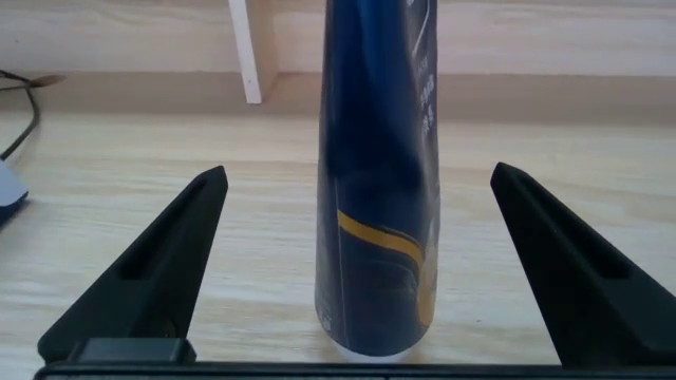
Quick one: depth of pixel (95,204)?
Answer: 281 mm.
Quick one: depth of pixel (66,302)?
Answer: 209 mm.
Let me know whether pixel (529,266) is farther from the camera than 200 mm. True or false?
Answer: False.
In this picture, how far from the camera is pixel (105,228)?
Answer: 258 mm.
